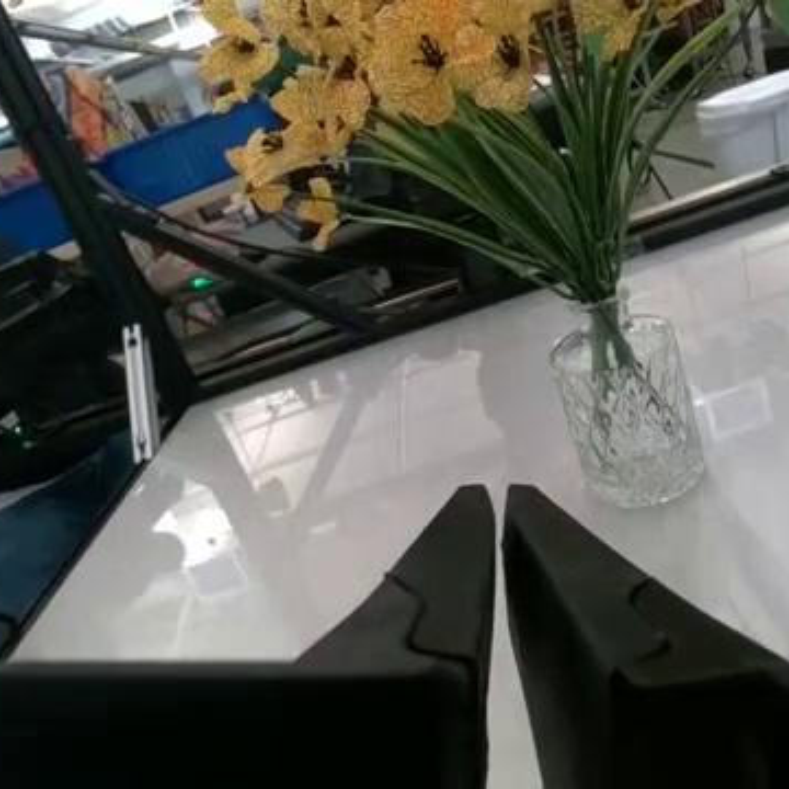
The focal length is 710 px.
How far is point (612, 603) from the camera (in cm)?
6.8
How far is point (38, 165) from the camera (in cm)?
66.0
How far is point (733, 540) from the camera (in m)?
0.33
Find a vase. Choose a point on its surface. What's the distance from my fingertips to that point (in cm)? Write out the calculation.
Where the fingertips would meet: at (500, 518), depth: about 10.9 cm
Vase: at (614, 360), depth: about 34.2 cm
Forward = object depth - fingertip depth = 34.2 - 10.9 = 23.3 cm
Right of the fingertips: about 7.8 cm
Down from the fingertips: about -3.7 cm
Distance = sqrt(forward^2 + right^2 + down^2) = sqrt(23.3^2 + 7.8^2 + (-3.7)^2) = 24.8 cm
